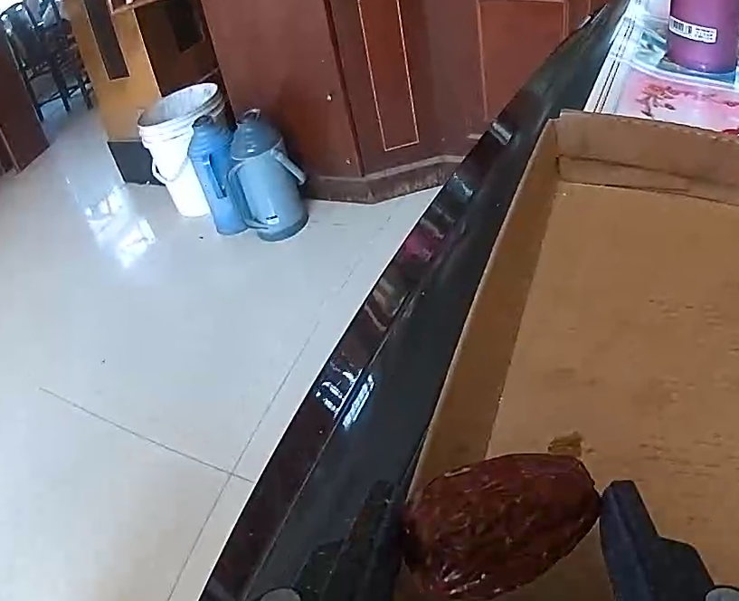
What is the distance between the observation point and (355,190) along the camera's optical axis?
1616mm

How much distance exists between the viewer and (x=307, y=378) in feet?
3.989

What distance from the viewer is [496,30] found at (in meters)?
1.251

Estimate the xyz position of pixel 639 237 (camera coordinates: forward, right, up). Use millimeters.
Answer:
(226, 118, 30)

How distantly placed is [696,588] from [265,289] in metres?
1.442

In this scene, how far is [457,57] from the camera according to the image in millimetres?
1353

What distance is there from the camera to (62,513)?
1108 mm

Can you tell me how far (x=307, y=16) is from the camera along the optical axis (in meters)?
1.270

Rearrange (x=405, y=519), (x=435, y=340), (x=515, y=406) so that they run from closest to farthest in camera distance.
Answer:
(x=405, y=519) → (x=515, y=406) → (x=435, y=340)

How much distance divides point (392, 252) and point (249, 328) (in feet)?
1.363

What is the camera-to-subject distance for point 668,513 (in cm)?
13.8

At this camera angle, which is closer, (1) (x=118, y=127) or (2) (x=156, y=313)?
(2) (x=156, y=313)

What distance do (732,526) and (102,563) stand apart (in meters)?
1.205

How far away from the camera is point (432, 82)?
1.442 meters

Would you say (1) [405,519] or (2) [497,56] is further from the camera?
(2) [497,56]

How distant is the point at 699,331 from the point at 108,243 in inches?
79.58

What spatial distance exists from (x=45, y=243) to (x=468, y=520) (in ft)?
7.953

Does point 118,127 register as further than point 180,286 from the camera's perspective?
Yes

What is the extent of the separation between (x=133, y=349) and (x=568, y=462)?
1.502 meters

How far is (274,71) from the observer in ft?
4.714

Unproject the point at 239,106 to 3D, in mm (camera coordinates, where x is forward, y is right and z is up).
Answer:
(1579, -412, 577)

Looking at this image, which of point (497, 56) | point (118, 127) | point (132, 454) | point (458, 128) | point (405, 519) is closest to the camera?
point (405, 519)

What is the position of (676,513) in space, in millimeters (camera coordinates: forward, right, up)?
(137, 88, -63)
